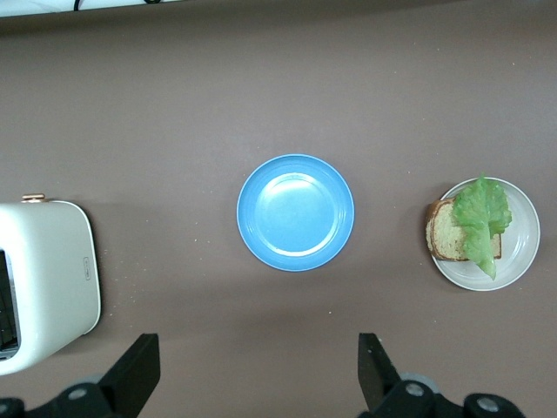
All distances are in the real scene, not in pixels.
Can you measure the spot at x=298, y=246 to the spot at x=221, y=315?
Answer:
Around 18.4 cm.
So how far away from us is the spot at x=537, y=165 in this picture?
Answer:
Around 60.5 cm.
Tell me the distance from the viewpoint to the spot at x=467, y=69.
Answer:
Around 59.7 cm.
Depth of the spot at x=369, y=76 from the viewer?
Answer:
Around 59.3 cm.
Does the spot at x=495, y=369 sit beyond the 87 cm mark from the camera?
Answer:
No.
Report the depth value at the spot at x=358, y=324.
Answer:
Around 60.4 cm.
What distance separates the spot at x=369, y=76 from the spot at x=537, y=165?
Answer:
Around 34.5 cm.
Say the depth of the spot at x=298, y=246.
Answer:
Around 59.0 cm.
